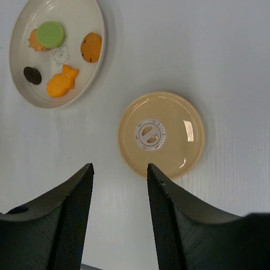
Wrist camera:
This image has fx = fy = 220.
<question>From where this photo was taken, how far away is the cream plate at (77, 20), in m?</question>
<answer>about 0.342 m</answer>
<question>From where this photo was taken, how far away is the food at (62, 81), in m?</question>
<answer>about 0.341 m</answer>
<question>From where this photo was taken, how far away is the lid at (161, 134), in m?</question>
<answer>about 0.287 m</answer>
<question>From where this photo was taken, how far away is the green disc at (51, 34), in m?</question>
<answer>about 0.345 m</answer>
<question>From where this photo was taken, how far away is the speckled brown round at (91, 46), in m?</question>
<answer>about 0.325 m</answer>
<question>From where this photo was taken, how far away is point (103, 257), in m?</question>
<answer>about 0.336 m</answer>
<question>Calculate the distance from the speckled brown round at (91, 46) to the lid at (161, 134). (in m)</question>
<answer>about 0.168 m</answer>
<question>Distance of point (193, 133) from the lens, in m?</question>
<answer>about 0.270 m</answer>
